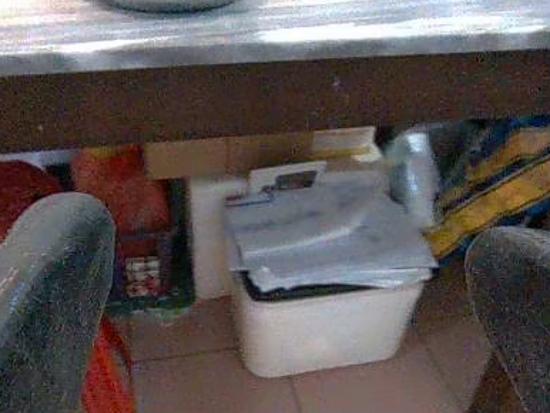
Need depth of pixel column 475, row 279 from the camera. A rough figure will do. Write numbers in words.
eleven centimetres
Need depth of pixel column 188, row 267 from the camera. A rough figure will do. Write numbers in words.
one hundred sixteen centimetres
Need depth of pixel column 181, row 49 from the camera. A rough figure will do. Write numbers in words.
forty centimetres
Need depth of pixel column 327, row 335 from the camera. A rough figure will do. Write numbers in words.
one hundred one centimetres
